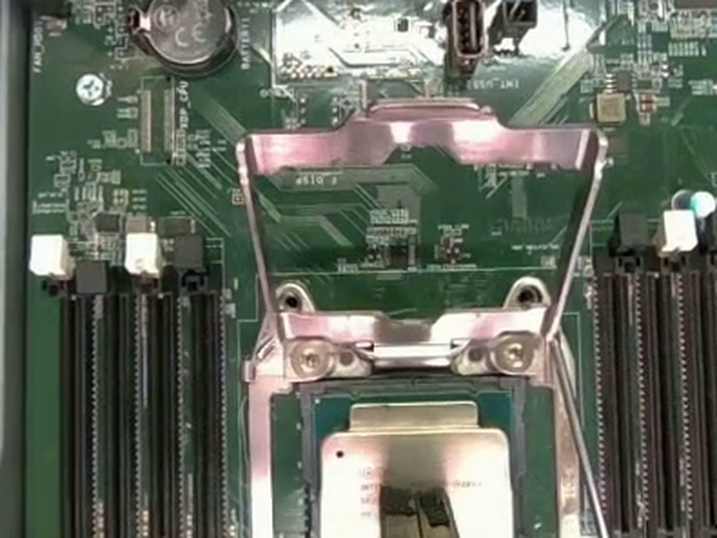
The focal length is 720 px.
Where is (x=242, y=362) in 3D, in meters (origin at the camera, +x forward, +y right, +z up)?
(0.169, -0.027, -0.021)

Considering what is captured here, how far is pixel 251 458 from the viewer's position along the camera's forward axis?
169 millimetres

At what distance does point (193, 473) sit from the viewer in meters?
0.170

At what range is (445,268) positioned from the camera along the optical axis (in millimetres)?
170

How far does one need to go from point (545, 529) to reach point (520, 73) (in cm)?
10.7

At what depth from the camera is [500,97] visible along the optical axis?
0.169m

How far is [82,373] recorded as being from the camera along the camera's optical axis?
0.168 metres

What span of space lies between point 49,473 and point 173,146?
8.1 cm

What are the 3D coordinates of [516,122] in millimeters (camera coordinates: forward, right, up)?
(169, 38, 35)

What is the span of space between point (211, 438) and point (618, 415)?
9.4 cm

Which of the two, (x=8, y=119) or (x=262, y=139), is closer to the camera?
(x=262, y=139)

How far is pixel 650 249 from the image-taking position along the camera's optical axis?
0.522 feet

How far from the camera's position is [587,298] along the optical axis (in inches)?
6.60

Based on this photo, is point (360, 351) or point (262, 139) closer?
point (262, 139)

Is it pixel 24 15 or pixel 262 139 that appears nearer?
pixel 262 139

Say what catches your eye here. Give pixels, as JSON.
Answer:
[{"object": "cpu cover", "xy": [422, 140]}, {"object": "thin wire locking lever", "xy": [578, 448]}]

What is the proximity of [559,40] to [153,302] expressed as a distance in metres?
0.114

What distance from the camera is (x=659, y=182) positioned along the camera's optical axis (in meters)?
0.168
